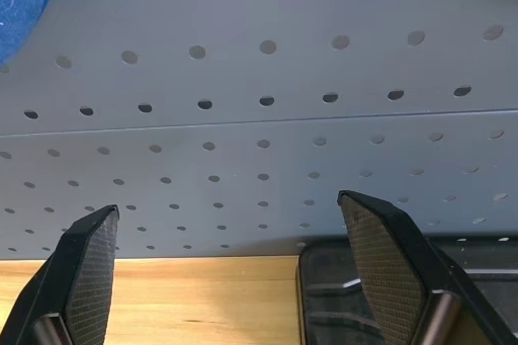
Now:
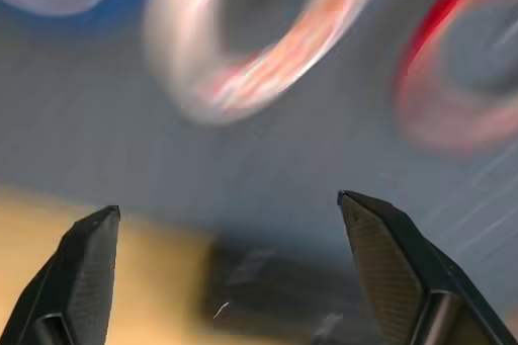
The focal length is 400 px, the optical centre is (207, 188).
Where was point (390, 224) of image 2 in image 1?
on the gripper
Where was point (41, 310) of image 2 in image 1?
on the gripper
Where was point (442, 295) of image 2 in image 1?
on the gripper
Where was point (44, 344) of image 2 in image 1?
on the gripper
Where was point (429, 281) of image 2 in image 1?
on the gripper
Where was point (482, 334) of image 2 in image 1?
on the gripper
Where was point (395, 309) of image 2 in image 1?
on the gripper
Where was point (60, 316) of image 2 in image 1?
on the gripper
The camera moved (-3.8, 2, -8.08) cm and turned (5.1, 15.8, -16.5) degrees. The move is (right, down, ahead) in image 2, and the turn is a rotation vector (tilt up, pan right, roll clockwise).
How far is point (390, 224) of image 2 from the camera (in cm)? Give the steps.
Match in image 1: it moves with the camera, so can't triangulate
Depth ≈ 9.6 cm
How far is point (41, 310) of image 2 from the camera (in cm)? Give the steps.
Match in image 1: it moves with the camera, so can't triangulate
Depth ≈ 7.8 cm
